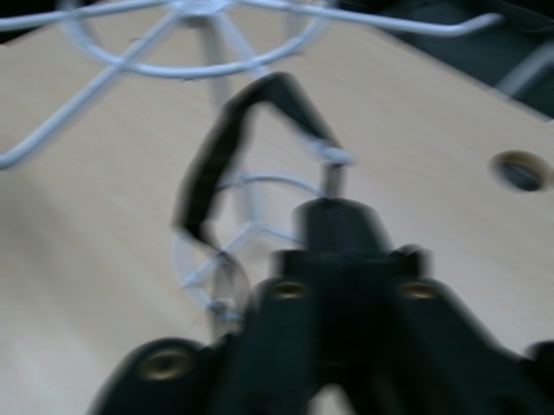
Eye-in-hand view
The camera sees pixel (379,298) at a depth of 7.8 cm.
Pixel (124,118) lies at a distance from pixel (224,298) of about 22.7 cm.
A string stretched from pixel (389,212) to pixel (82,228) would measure 26.4 cm.
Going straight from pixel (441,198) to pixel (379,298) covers 28.2 cm.
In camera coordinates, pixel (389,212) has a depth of 32.4 cm.
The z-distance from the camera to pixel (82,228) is 32.9 cm.
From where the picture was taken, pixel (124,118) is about 39.7 cm away.
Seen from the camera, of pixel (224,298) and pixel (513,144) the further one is pixel (513,144).
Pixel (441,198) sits 32.9 cm from the camera.
